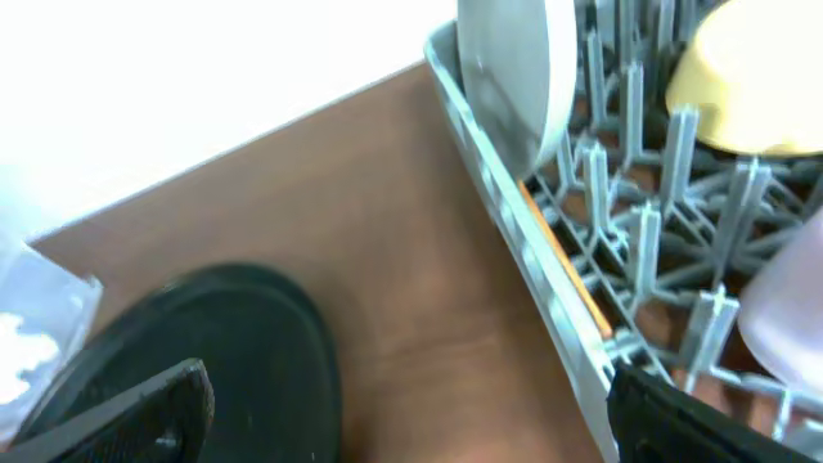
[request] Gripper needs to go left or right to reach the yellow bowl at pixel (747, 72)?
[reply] right
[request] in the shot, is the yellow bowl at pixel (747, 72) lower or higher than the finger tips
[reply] higher
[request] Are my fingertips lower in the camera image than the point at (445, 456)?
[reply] no
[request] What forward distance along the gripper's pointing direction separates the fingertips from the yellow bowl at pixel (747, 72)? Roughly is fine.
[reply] approximately 7 in
